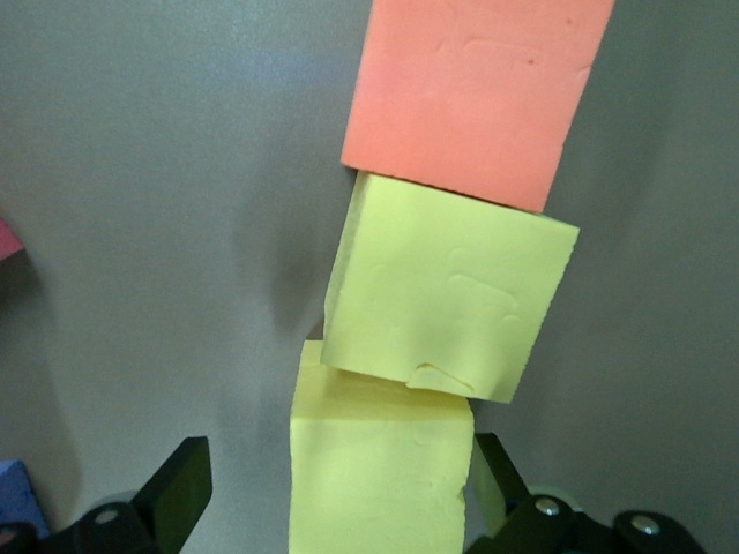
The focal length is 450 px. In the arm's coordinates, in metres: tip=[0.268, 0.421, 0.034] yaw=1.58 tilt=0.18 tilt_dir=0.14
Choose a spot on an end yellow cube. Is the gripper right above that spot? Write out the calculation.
End yellow cube: pixel (382, 473)
Where the gripper would land: (342, 441)
Offset right in the picture ≈ 0.014 m
Offset up in the picture ≈ 0.005 m (measured parallel to the ground, though from here the point appears below the landing spot)
Picture right, in the arm's axes = (cos(yaw), sin(yaw)) = (cos(1.58), sin(1.58)) = (-0.009, 1.000)
Picture up, in the arm's axes = (-sin(yaw), cos(yaw)) = (-1.000, -0.009)
Move = offset right · picture right + offset up · picture up = 0.014 · (-0.009, 1.000) + 0.005 · (-1.000, -0.009) = (-0.005, 0.014) m
Goal = tip + move = (0.268, 0.421) + (-0.005, 0.014) = (0.263, 0.435) m
Length of the move = √((-0.005)² + 0.014²) = 0.015 m
Lined up (within 0.02 m)? 0.015 < 0.02, so yes
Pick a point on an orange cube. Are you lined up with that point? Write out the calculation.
Orange cube: pixel (473, 98)
Where the gripper would land: (342, 441)
Offset right in the picture ≈ 0.038 m
Offset up in the picture ≈ 0.116 m
Picture right, in the arm's axes = (cos(yaw), sin(yaw)) = (cos(1.58), sin(1.58)) = (-0.009, 1.000)
Picture up, in the arm's axes = (-sin(yaw), cos(yaw)) = (-1.000, -0.009)
Move = offset right · picture right + offset up · picture up = 0.038 · (-0.009, 1.000) + 0.116 · (-1.000, -0.009) = (-0.116, 0.037) m
Goal = tip + move = (0.268, 0.421) + (-0.116, 0.037) = (0.152, 0.458) m
Length of the move = √((-0.116)² + 0.037²) = 0.122 m
Lined up (within 0.02 m)? 0.122 ≥ 0.02, so no
